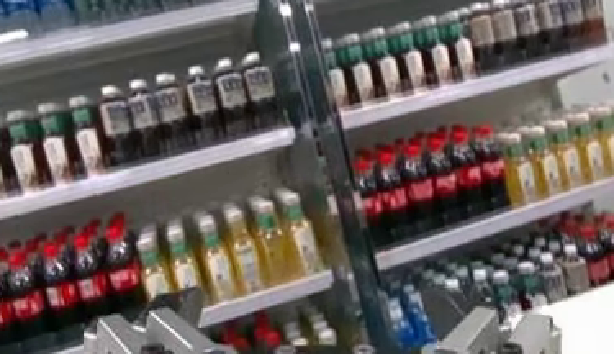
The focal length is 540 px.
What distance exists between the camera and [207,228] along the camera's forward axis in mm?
1275

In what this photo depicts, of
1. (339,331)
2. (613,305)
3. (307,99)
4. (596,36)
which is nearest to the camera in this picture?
(613,305)

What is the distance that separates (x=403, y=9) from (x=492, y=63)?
31.9cm

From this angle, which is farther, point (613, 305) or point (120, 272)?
point (120, 272)

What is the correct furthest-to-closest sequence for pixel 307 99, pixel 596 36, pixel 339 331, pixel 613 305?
1. pixel 596 36
2. pixel 339 331
3. pixel 307 99
4. pixel 613 305

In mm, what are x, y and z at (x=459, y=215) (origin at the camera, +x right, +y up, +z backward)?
(396, -100, -1436)

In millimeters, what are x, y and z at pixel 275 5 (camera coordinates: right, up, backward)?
(-71, 384, -1205)

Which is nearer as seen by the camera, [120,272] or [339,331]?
[120,272]

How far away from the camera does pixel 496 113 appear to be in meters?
1.814

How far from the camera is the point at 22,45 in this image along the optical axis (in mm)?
1181

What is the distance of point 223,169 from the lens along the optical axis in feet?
5.054

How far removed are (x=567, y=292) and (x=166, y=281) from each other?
1048 mm

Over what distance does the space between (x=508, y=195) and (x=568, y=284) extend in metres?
0.279

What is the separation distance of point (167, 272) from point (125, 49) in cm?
57.7

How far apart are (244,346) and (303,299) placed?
261mm

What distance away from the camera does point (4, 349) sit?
1.170m

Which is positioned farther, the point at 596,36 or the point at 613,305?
the point at 596,36

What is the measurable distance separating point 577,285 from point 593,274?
0.060m

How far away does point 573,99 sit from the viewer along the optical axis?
5.842 feet

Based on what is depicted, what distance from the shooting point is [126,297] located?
1228 millimetres

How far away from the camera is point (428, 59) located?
1.444 metres

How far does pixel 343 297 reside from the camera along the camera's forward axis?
4.250 ft

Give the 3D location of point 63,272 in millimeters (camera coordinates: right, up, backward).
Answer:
(-551, -216, -1193)
